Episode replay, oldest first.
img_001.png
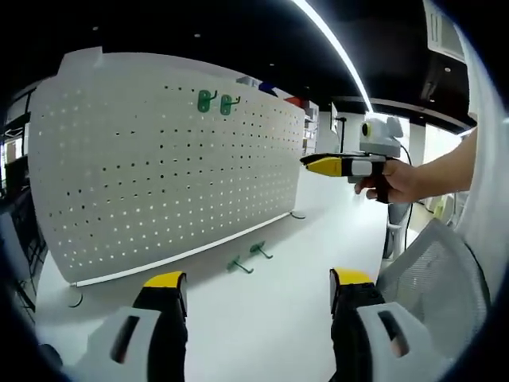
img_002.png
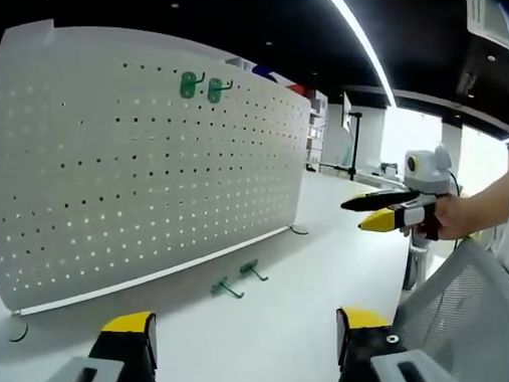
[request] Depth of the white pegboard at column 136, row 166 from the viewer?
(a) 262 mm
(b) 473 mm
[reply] a
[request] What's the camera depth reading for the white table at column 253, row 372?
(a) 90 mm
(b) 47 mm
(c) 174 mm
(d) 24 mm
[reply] c
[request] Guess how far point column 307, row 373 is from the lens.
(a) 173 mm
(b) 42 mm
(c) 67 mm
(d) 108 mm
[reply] a
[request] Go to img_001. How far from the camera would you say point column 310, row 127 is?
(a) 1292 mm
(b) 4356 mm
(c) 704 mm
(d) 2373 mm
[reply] b
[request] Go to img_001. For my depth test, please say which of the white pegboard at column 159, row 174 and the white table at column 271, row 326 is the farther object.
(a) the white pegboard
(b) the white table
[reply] a
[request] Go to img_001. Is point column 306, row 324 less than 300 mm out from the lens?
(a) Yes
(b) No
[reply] a
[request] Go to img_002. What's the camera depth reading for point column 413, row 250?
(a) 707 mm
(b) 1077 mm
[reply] a
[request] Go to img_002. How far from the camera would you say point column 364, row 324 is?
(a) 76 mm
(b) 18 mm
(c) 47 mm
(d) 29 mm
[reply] a
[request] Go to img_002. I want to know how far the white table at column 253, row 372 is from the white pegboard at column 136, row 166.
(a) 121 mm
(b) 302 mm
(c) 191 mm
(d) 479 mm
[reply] b
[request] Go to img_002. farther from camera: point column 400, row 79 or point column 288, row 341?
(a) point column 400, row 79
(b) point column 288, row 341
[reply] a
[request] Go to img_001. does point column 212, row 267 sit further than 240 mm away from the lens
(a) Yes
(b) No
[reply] a
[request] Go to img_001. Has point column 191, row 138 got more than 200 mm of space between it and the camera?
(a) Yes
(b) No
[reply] a
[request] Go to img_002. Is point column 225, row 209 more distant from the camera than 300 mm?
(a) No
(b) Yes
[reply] b
